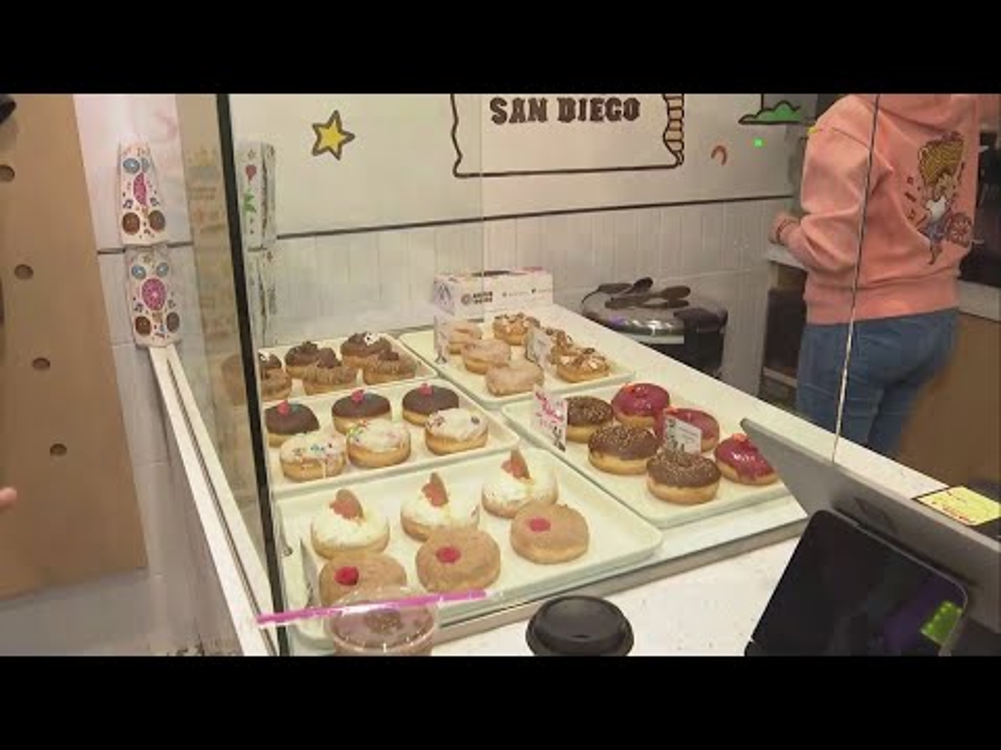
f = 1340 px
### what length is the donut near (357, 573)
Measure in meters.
~0.082 m

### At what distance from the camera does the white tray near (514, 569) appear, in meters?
~1.399 m

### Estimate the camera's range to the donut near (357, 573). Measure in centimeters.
~132.0 cm

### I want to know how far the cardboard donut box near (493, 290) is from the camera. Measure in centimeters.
~226.4 cm

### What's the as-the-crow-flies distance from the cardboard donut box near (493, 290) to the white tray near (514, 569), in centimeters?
~93.2 cm

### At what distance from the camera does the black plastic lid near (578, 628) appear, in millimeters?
~1256 mm

